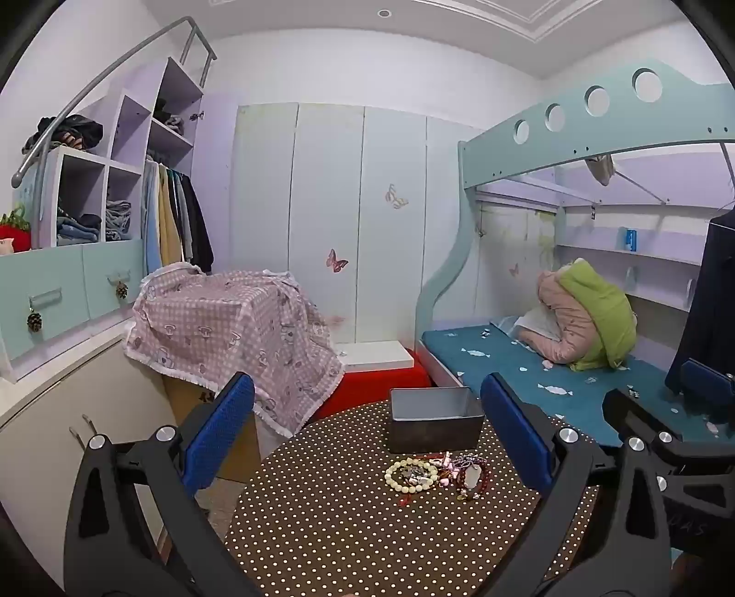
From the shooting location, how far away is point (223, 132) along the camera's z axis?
1.254 m

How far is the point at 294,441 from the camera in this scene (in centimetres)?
40.4

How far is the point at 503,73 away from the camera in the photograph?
1514 millimetres

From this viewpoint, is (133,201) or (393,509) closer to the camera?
(393,509)

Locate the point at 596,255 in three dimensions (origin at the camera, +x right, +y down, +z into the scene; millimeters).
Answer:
(1527, -268, 1416)

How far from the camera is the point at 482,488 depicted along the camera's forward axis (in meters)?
0.290

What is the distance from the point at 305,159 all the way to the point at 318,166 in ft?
0.283

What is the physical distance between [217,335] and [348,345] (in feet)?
3.079

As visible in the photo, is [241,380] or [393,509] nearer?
[241,380]

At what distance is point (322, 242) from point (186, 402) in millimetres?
1086

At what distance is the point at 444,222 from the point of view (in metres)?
1.653

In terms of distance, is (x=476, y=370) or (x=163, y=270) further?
(x=476, y=370)

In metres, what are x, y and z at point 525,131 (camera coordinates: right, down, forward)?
(0.747, -0.777, 1.017)

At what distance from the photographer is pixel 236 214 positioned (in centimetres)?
143.0

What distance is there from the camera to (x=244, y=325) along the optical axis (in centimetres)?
80.3

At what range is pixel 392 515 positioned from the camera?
26.5cm

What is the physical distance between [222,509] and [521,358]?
1.598 m

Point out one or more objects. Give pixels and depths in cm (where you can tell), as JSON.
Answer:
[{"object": "empty grey metal box", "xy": [434, 419], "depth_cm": 36.9}, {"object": "red stool", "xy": [381, 381], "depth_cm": 139.5}, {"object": "cream bead bracelet", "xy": [411, 476]}, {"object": "brown polka-dot table", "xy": [345, 528], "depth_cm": 24.4}, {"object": "pink checked cloth", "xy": [230, 331], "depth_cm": 80.8}, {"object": "pale pendant", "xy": [471, 478], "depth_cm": 30.8}]
